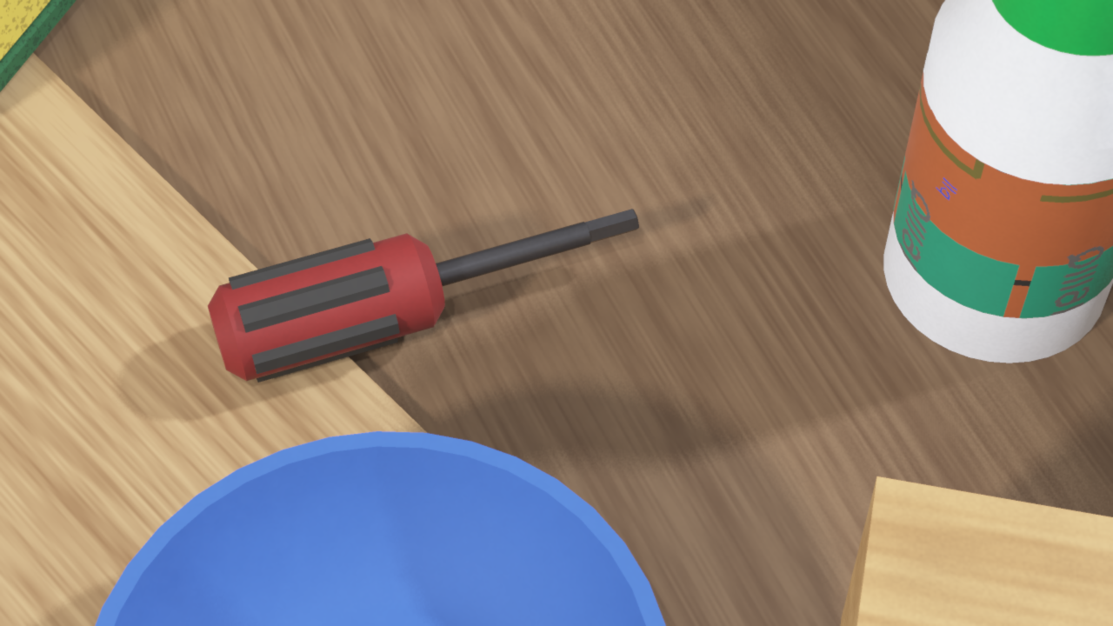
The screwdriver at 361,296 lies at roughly 36.1 centimetres from the camera.
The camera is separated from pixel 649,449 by 36.6 centimetres.
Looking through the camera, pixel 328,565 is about 34.0 centimetres away.
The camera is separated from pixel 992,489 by 36.1 centimetres.
